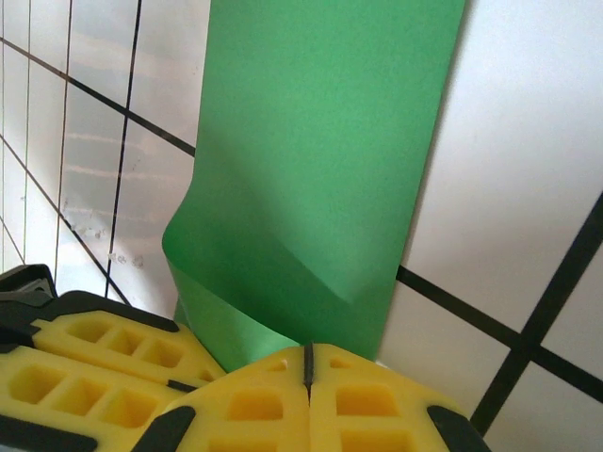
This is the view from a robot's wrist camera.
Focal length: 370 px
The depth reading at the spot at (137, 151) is 19 centimetres.
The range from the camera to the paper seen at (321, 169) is 11 centimetres.
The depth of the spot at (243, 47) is 13 centimetres.
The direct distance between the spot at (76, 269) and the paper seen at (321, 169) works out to 23 centimetres.
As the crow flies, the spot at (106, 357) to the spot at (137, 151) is 12 centimetres.
